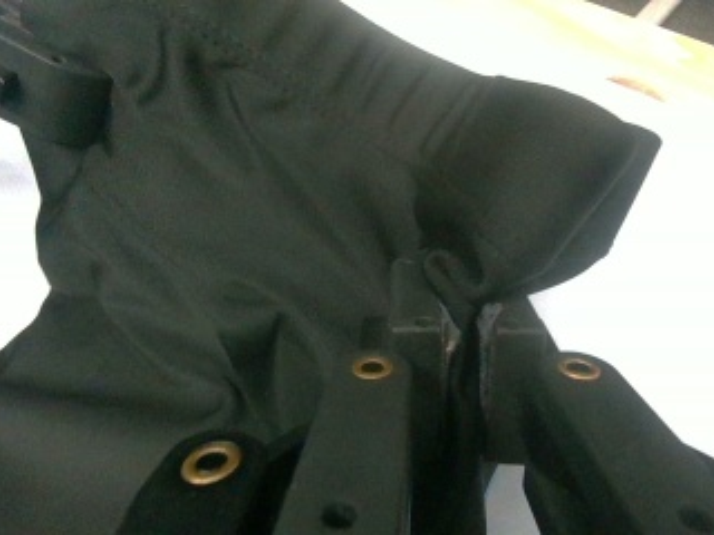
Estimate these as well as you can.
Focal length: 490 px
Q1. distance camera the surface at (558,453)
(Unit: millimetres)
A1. about 59mm

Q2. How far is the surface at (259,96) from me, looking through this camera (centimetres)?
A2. about 14.4cm

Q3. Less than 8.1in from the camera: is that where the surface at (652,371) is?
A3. yes

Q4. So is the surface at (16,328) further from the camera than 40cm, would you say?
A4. no

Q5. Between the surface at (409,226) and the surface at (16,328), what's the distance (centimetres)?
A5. about 15.5cm

